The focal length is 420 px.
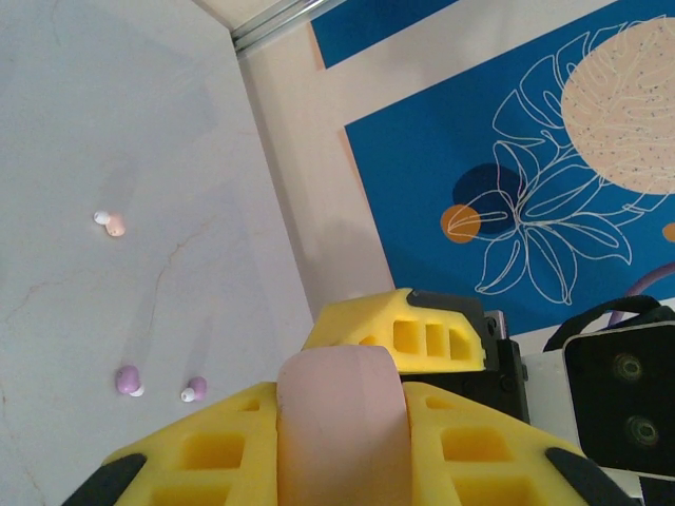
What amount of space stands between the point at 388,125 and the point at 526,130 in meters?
0.217

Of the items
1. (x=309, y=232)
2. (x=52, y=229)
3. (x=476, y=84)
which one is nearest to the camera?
(x=52, y=229)

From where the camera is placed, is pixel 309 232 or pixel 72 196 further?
pixel 309 232

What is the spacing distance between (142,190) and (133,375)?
0.618ft

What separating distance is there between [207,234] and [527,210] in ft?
1.525

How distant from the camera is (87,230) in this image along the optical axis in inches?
13.72

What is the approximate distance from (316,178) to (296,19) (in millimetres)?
294

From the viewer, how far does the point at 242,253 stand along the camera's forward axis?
54.7 centimetres

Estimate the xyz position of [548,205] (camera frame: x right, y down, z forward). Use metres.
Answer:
(0.315, -0.071, 0.616)

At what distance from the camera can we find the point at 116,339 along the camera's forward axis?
13.40 inches

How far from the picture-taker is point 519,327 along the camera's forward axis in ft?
2.071

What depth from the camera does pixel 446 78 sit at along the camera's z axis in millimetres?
668

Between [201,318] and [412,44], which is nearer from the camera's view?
[201,318]

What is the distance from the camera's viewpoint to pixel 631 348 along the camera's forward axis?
0.419 feet

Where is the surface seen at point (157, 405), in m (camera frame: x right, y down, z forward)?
(-0.156, 0.132, 0.356)

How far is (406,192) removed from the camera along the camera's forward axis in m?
0.692

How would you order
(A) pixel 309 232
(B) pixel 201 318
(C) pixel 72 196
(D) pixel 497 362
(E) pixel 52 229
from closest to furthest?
(D) pixel 497 362 < (E) pixel 52 229 < (C) pixel 72 196 < (B) pixel 201 318 < (A) pixel 309 232

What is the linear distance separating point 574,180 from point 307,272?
0.454 m

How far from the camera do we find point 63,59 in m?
0.383

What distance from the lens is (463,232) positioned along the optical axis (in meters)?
0.660

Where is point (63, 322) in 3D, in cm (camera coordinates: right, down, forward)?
(-20.5, 5.2, 30.6)

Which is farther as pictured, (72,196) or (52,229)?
(72,196)

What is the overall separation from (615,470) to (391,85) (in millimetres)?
671
